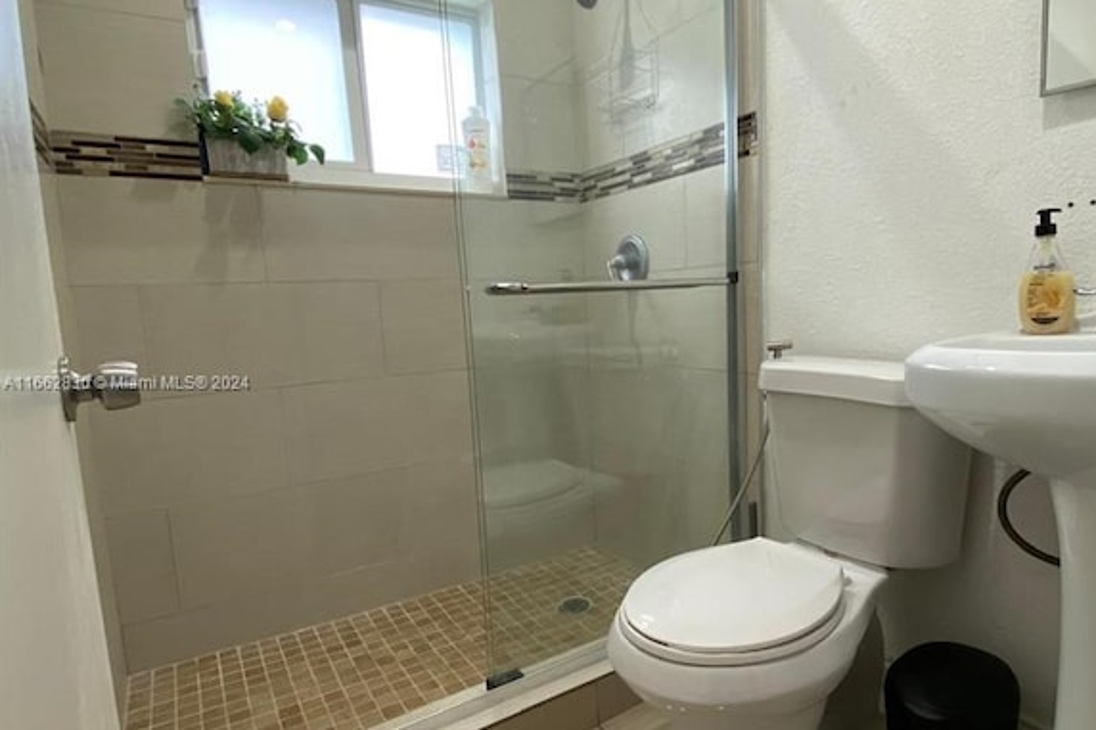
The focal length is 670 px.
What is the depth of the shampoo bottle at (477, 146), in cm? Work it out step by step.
Endpoints: (474, 105), (483, 189)
Actual size ≈ 21.2 cm
Apparent size = sqrt((483 - 474)^2 + (189 - 105)^2) = 84 px
Depth = focal length * actual size / apparent size = 670 * 21.2 / 84 = 169.1 cm
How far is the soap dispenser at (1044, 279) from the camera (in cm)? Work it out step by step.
Endpoints: (1048, 207), (1047, 335)
Actual size ≈ 20.0 cm
Apparent size = sqrt((1048 - 1047)^2 + (335 - 207)^2) = 128 px
Depth = focal length * actual size / apparent size = 670 * 20.0 / 128 = 104.7 cm
